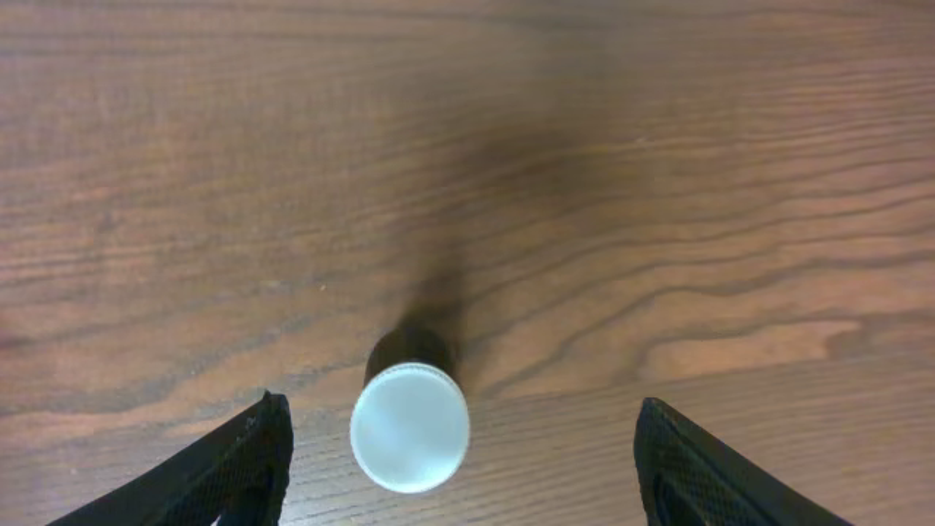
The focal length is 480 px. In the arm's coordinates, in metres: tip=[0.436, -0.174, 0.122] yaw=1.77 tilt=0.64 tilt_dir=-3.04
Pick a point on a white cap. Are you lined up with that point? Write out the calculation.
White cap: pixel (411, 421)
Where the gripper would land, going straight down: (455, 420)
Offset right in the image ≈ -0.011 m
Offset up in the image ≈ -0.001 m
Image right, in the arm's axes = (cos(yaw), sin(yaw)) = (cos(1.77), sin(1.77)) = (-0.198, 0.980)
Image up, in the arm's axes = (-sin(yaw), cos(yaw)) = (-0.980, -0.198)
Move = offset right * image right + offset up * image up = -0.011 * (-0.198, 0.980) + (-0.001) * (-0.980, -0.198) = (0.003, -0.011) m
Target = tip + move = (0.436, -0.174) + (0.003, -0.011) = (0.439, -0.185) m
Length of the move = sqrt(0.003^2 + (-0.011)^2) = 0.011 m
Lined up (within 0.02 m)? 0.011 < 0.02, so yes
